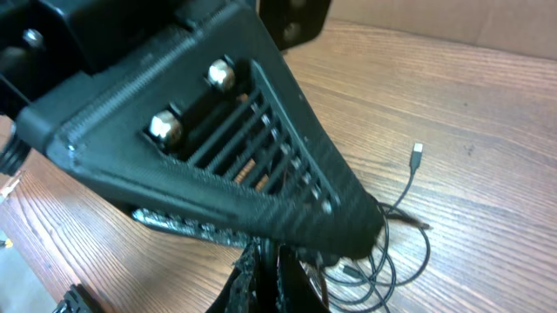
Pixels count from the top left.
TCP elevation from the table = 372 millimeters
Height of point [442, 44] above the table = 0 millimeters
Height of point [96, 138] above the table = 429 millimeters
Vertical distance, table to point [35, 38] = 439 millimeters
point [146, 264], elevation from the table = 0 millimeters
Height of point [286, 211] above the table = 396 millimeters
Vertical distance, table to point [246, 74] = 406 millimeters
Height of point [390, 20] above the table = 21 millimeters
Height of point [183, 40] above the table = 422 millimeters
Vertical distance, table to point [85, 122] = 431 millimeters
